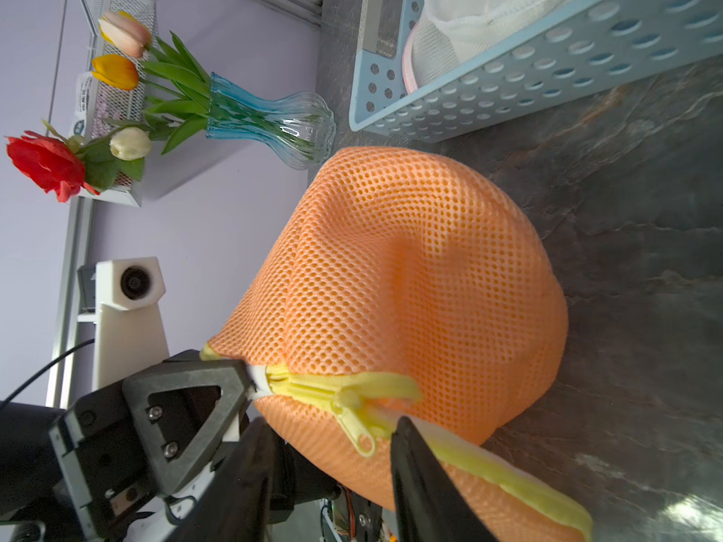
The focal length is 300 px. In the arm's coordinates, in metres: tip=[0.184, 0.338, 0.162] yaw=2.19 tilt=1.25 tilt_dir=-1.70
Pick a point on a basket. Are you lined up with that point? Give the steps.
Basket: at (595, 46)
Where the gripper would land if lowered vertically: (602, 401)
Error right in the image: about 0.045 m, ignoring height (the point only appears left of the landing spot because of the viewpoint)
Error up in the image: about 0.141 m
Image right, in the arm's axes = (cos(yaw), sin(yaw)) = (cos(2.19), sin(2.19)) = (-0.580, 0.814)
Image up, in the arm's axes = (-sin(yaw), cos(yaw)) = (-0.814, -0.580)
Move = error right * image right + error up * image up = 0.045 * (-0.580, 0.814) + 0.141 * (-0.814, -0.580) = (-0.141, -0.045) m
Target = tip + move = (0.184, 0.338) + (-0.141, -0.045) = (0.043, 0.293) m
Distance to move = sqrt((-0.141)^2 + (-0.045)^2) = 0.148 m
Lined up (within 0.02 m)? 0.148 >= 0.02, so no
